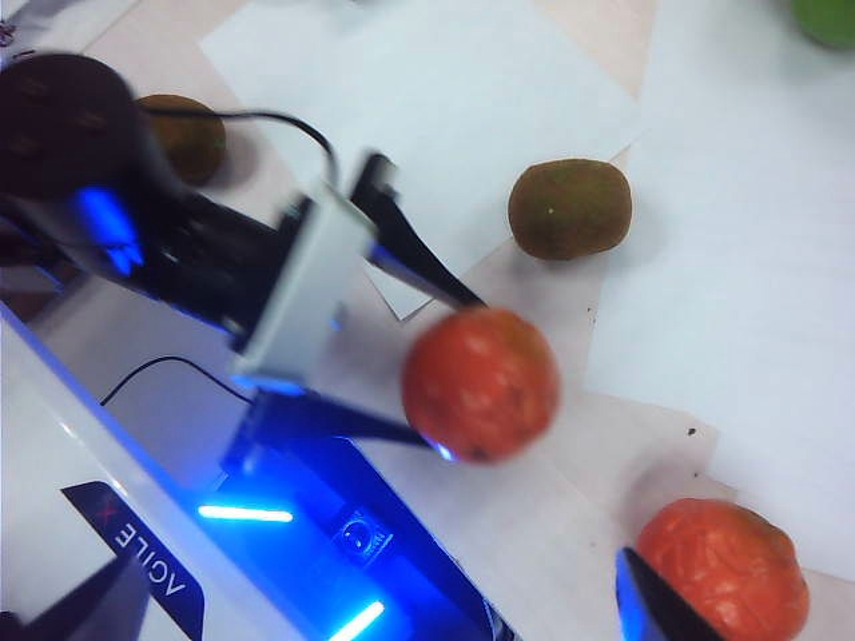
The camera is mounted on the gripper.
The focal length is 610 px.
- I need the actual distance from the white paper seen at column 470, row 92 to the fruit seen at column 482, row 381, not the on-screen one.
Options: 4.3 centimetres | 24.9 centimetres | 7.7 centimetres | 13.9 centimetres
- 24.9 centimetres
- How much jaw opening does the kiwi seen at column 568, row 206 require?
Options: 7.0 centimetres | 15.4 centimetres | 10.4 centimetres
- 7.0 centimetres
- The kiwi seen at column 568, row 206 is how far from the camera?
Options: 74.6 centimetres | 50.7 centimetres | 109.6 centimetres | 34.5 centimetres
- 34.5 centimetres
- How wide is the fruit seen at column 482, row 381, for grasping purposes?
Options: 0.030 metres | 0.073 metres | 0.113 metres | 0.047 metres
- 0.073 metres
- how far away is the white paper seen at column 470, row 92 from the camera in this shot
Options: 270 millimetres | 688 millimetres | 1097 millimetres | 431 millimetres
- 431 millimetres
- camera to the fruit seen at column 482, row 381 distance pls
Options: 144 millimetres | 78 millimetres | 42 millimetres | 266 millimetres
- 266 millimetres
